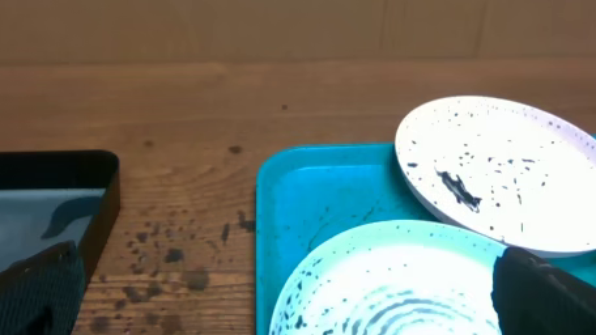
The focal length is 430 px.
In the left-right direction, how far is the white plate located at (x=550, y=186) from the fingers, in centimetres? Round it. Leave out the unit. Use signs: + is right. 22
lateral offset of the tray located at (x=332, y=186) from the gripper fingers, in centimetres? Round it. Leave out the unit. Positive means right. 4
What's the forward offset of the tray located at (x=332, y=186) from the fingertips along the tool axis, in centimetres? Round it. Leave out the unit. 23
After a 33 cm push forward along its pointing axis, is the end effector still shy of the white plate located at (x=550, y=186)? Write 1 for yes and 0 for no. 0
